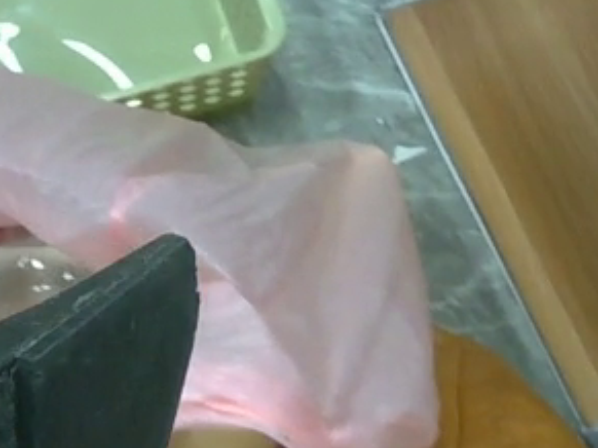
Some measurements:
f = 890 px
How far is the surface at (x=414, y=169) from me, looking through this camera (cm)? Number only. 56.3
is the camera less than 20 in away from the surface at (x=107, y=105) Yes
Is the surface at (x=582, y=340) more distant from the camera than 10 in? Yes
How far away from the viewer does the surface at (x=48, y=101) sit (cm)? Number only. 32.7
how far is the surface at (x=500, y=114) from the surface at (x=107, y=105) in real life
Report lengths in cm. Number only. 30.9
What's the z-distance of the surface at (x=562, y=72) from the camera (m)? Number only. 0.579
